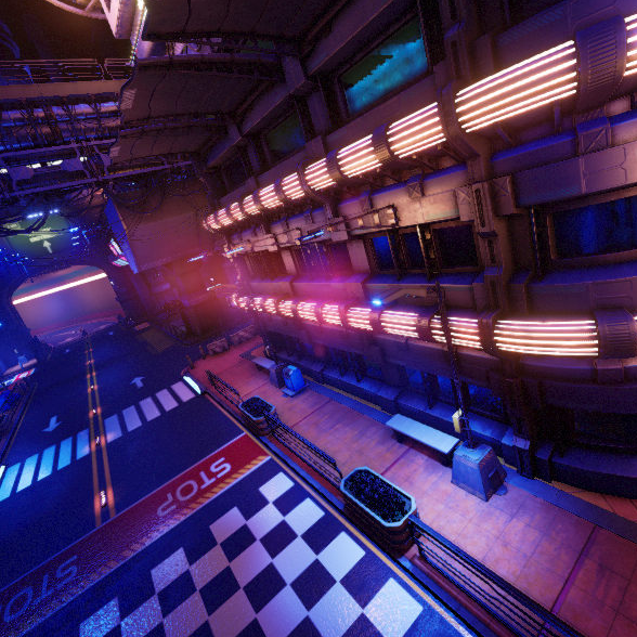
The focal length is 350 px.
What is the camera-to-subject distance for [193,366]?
2559 cm

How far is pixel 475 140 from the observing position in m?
6.63

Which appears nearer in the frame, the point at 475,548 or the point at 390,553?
the point at 475,548

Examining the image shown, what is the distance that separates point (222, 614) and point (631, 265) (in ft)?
38.8

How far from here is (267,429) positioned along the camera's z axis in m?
14.8

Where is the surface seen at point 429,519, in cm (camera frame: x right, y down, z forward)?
(287, 516, 900)

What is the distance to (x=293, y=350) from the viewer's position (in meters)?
20.2

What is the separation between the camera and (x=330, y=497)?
10.7 meters

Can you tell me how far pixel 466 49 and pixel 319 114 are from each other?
5515mm

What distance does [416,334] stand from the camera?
9457 mm

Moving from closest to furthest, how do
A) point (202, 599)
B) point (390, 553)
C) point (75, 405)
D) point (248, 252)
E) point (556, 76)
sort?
1. point (556, 76)
2. point (390, 553)
3. point (202, 599)
4. point (248, 252)
5. point (75, 405)

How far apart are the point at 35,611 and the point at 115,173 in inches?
943

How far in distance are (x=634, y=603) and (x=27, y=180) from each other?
31489 millimetres

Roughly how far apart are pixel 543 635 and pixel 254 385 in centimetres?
1593

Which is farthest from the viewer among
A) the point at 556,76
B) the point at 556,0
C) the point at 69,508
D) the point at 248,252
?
the point at 248,252

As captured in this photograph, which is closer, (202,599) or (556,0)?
(556,0)

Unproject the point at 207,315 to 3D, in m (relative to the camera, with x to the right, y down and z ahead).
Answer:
(-10.90, -0.31, 34.53)

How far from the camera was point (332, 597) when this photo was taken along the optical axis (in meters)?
8.21

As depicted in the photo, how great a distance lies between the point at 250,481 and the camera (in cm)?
1276

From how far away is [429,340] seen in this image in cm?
912

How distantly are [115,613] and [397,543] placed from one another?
7772 mm

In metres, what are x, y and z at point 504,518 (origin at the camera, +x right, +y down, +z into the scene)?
(4.51, 4.83, 8.39)

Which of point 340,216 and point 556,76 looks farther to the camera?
point 340,216
